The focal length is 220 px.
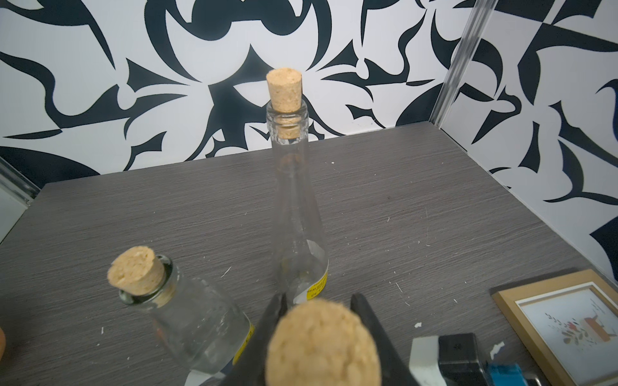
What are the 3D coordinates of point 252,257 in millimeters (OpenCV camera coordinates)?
(-120, 129, 414)

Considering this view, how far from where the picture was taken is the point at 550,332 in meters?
0.327

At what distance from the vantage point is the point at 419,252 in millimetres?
425

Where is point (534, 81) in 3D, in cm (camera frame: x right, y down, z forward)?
(50.7, -22.4, 49.9)

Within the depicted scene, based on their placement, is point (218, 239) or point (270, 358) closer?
point (270, 358)

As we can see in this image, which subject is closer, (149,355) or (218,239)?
(149,355)

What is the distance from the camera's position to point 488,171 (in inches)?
25.20

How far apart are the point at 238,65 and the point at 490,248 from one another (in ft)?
2.157

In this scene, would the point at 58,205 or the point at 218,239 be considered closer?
the point at 218,239

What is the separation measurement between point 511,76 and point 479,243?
1.343 ft

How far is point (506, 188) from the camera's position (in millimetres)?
601

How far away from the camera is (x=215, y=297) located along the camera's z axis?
0.619ft

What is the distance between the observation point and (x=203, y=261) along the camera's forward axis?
406mm

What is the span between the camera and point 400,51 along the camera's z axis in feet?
1.945

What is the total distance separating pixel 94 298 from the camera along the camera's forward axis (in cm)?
36.0

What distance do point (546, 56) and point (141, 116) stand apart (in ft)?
3.041

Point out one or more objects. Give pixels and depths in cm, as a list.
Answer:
- cork (323,344): 6.1 cm

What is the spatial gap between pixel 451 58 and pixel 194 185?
803 mm
